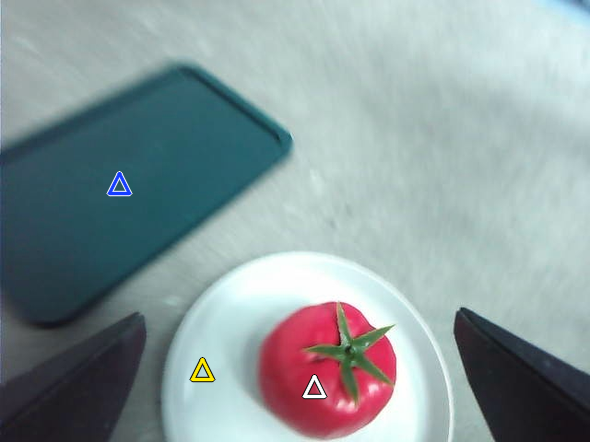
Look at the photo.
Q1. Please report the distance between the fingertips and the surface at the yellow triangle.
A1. Around 7.0 inches to the surface at the yellow triangle.

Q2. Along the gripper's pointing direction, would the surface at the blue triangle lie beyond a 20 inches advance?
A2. no

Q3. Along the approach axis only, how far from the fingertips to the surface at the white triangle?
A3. 3.0 inches or so.

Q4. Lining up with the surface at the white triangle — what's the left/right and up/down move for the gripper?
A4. 0.2 inches right and 3.6 inches down in the gripper's frame.

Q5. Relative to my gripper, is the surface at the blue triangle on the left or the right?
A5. Left, no doubt.

